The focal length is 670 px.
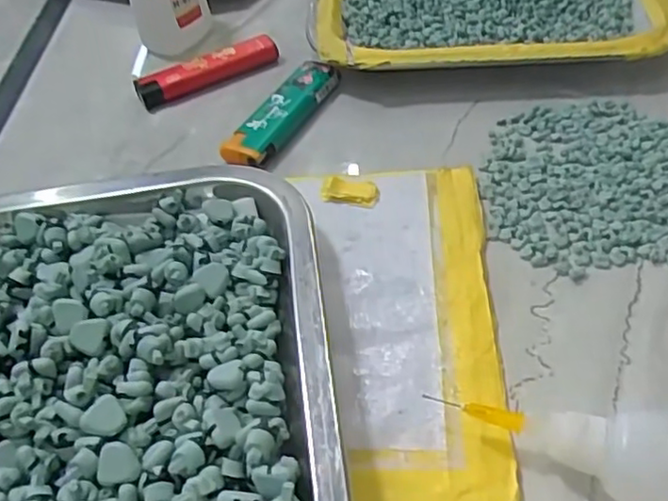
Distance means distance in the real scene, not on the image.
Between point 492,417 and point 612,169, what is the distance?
0.141 m

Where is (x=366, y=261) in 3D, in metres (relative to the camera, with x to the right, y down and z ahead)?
(0.013, 0.004, 0.262)

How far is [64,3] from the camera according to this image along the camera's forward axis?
17.79 inches

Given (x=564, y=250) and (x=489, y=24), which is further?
(x=489, y=24)

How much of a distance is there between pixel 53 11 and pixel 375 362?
1.133 feet

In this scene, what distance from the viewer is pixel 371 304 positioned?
249 millimetres

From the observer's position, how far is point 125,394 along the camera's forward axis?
0.669 feet

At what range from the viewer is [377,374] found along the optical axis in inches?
9.03

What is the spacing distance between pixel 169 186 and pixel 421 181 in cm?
10.7

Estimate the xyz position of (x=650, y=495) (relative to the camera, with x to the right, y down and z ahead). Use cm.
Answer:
(8.7, 6.8, 18.3)

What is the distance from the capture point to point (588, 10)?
1.203 ft

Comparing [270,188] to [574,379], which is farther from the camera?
[270,188]

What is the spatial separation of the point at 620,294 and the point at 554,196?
2.07 inches

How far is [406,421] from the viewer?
216mm

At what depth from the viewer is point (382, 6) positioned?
1.246ft

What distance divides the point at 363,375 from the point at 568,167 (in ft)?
0.450

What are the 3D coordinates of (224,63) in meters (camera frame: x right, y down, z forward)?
(-0.060, -0.102, 0.363)

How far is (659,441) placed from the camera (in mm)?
187

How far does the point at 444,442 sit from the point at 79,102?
285 mm

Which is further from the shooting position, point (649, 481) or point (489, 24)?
point (489, 24)

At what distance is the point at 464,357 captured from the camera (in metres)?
0.231

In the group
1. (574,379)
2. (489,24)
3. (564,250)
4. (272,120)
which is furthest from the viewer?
(489,24)

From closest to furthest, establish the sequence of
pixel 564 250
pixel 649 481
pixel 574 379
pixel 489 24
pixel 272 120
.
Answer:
pixel 649 481, pixel 574 379, pixel 564 250, pixel 272 120, pixel 489 24
